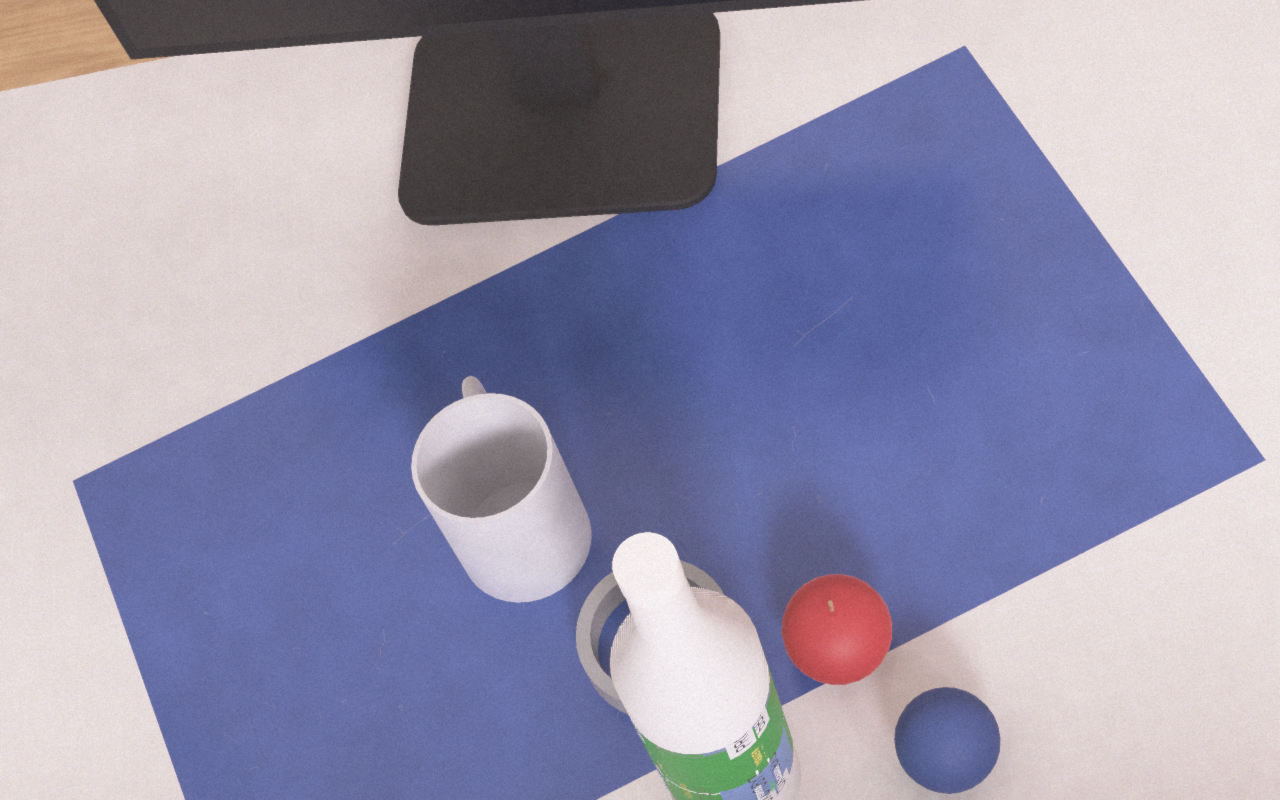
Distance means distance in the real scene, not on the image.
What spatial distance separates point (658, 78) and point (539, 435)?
0.325 meters

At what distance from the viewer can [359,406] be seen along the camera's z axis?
1.364m

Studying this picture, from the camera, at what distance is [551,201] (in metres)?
1.404

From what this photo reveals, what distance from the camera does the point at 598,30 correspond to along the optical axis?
1467 millimetres

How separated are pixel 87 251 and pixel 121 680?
1.087 feet

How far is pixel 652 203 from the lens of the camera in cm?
138.9

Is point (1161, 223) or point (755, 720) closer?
point (755, 720)

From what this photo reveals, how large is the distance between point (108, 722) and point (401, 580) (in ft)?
0.654

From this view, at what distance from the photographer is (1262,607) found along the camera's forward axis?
119.3cm

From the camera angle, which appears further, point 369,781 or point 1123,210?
point 1123,210

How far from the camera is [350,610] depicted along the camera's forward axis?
4.245ft

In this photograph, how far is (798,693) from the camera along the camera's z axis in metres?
1.217

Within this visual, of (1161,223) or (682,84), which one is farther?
(682,84)

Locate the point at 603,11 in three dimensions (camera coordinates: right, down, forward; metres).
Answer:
(-0.023, -0.249, 1.340)

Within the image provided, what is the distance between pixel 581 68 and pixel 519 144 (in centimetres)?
6.9

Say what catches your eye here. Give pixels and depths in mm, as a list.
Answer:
- ball (947, 740): 1129 mm
- bottle (697, 683): 1003 mm

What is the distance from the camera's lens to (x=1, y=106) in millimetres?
1545

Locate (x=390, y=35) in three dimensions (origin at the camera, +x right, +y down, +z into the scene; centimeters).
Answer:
(-16.4, -23.9, 137.1)
